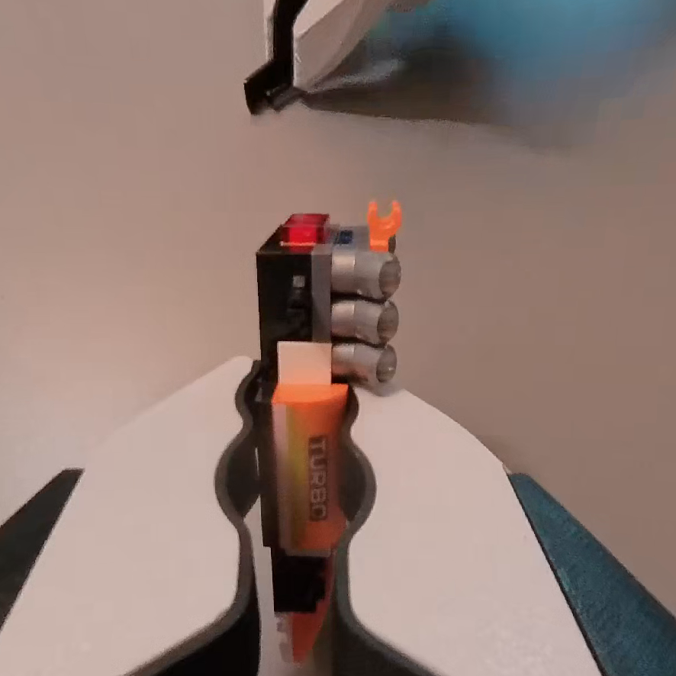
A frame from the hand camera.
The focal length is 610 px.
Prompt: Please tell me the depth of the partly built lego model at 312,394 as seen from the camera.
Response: Approximately 10.8 cm

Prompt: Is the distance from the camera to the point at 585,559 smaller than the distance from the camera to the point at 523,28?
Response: Yes

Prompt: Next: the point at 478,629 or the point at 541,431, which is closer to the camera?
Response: The point at 478,629

